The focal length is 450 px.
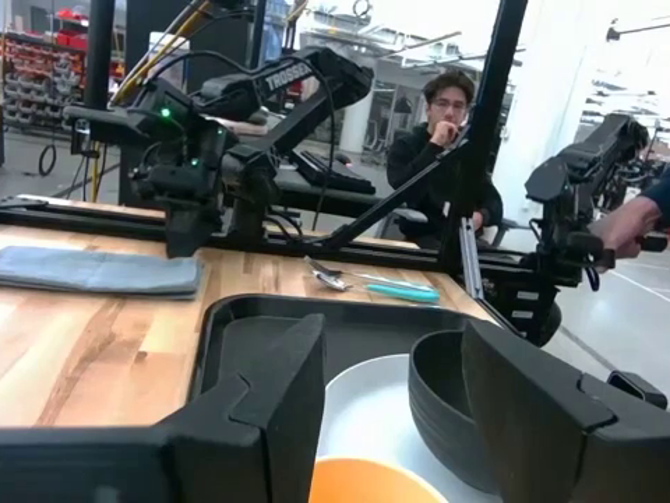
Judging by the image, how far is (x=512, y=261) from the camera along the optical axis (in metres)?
0.888

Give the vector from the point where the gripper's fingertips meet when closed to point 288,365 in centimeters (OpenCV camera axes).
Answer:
(-2.3, -0.1, -3.2)

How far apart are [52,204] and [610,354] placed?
285.8cm

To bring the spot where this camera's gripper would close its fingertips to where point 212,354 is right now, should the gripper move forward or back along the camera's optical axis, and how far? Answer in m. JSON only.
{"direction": "forward", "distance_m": 0.336}

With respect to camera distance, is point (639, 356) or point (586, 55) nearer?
point (639, 356)

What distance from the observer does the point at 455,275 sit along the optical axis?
835 mm

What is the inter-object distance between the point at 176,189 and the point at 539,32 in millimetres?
3844

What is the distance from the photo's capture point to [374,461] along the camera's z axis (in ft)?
0.722

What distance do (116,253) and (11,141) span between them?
4.993 m

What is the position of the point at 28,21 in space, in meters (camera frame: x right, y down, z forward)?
(-2.798, -2.100, 4.234)

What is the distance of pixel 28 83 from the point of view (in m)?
4.345

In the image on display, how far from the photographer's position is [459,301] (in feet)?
2.361

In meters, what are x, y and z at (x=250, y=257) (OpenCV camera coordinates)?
(-0.135, 0.010, 0.736)

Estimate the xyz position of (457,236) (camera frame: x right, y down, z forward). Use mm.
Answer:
(224, -27, 820)

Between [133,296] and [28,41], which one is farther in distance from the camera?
[28,41]

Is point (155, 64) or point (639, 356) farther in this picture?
point (639, 356)

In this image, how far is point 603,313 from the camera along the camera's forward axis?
3.163m

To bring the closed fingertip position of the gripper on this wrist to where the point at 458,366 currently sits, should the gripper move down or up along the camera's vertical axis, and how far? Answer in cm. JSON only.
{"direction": "down", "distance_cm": 8.3}

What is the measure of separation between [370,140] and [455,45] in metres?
1.319

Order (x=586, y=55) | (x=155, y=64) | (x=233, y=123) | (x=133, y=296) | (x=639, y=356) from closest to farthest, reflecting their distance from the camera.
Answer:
(x=133, y=296) < (x=233, y=123) < (x=155, y=64) < (x=639, y=356) < (x=586, y=55)

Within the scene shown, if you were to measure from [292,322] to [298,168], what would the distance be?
26.50 inches

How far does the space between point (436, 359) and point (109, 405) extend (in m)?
0.268

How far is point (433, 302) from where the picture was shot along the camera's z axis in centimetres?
69.2

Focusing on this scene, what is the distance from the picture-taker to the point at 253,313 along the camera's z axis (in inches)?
21.38

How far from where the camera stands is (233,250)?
2.496 ft

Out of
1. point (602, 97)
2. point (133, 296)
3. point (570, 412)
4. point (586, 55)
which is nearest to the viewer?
point (570, 412)

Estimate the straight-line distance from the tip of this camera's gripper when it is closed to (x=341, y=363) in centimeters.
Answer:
37.3
